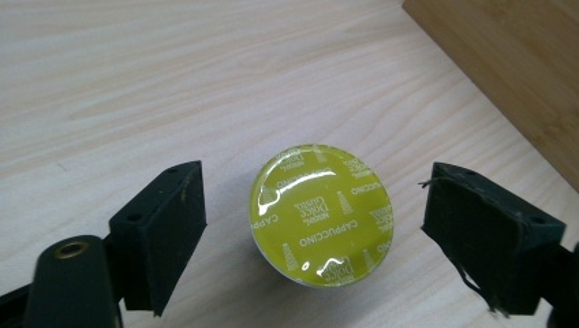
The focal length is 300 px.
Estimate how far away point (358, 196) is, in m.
0.11
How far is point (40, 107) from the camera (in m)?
0.14
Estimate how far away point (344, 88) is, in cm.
18.5
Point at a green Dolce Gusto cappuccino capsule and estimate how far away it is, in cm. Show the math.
Location: (320, 208)
Endpoints: (250, 215), (392, 215)
Size in pixels = 392 - 250 = 142 px
True size ~ 5.2 cm
Depth = focal length * true size / size in pixels = 300 * 5.2 / 142 = 11.0 cm
